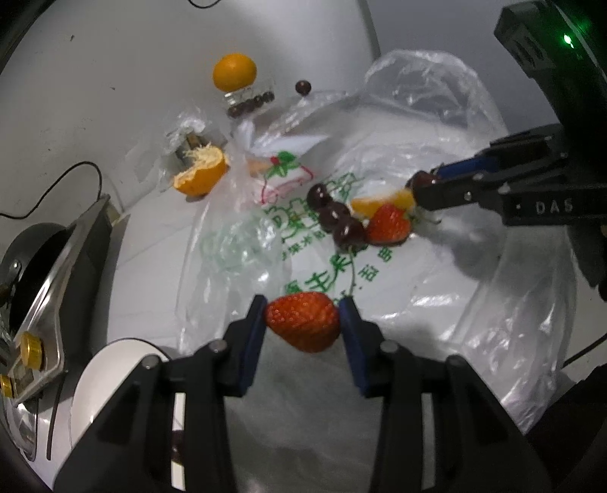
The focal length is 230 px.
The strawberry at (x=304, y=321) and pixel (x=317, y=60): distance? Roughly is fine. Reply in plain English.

As the crow flies, the strawberry at (x=304, y=321) to pixel (x=317, y=60) is 0.76 m.

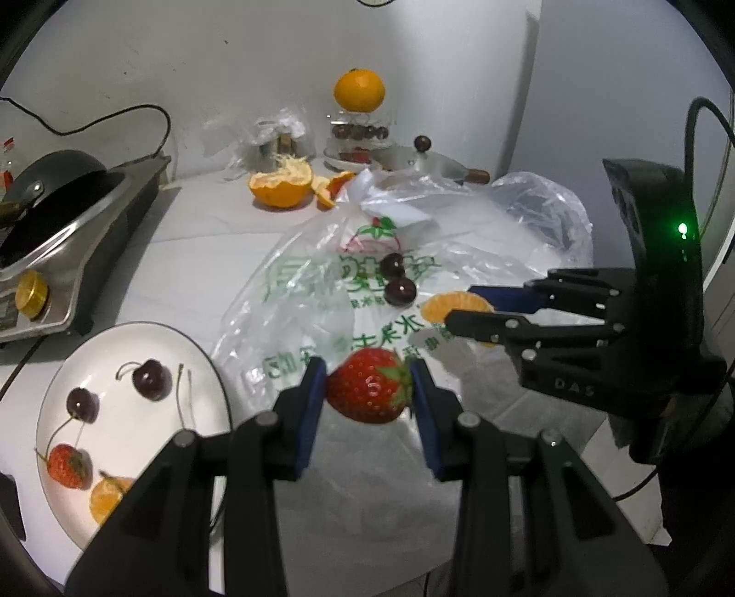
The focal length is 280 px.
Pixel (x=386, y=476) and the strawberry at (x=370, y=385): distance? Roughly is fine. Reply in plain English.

As the crow flies, pixel (x=386, y=476) to the strawberry at (x=370, y=385) is 0.09 m.

